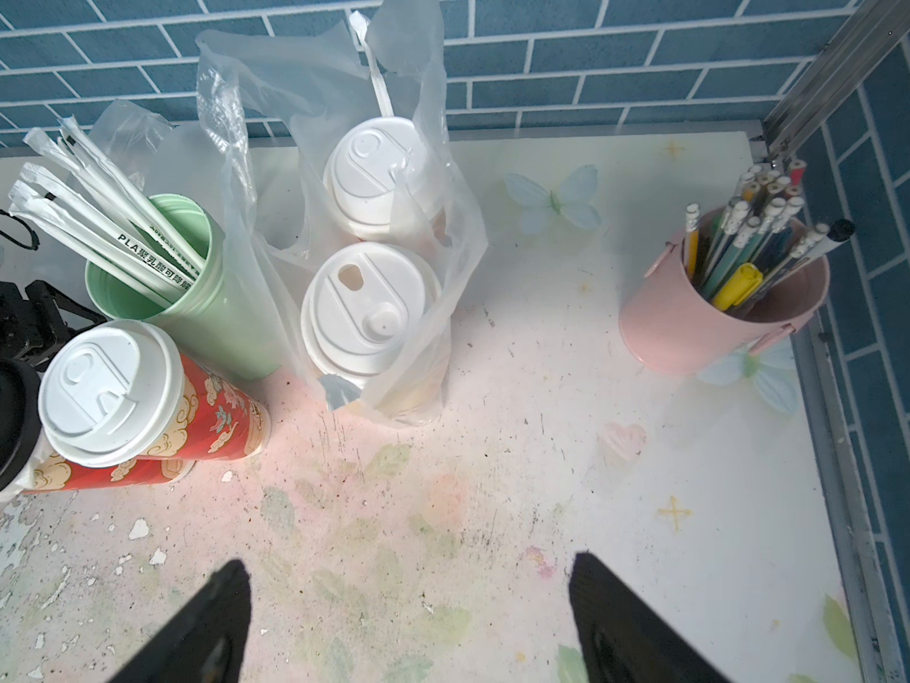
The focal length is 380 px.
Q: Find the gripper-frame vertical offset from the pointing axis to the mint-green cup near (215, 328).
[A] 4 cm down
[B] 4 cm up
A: [A] 4 cm down
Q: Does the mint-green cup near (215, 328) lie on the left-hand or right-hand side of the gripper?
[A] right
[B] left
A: [B] left
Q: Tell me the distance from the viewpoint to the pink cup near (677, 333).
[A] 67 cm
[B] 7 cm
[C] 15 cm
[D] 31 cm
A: [D] 31 cm
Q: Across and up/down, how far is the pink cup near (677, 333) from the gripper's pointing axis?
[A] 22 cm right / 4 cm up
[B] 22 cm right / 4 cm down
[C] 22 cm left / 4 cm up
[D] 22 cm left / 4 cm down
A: [B] 22 cm right / 4 cm down
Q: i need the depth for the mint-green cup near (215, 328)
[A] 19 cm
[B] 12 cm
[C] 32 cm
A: [C] 32 cm
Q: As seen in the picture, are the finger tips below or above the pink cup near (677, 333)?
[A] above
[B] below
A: [B] below
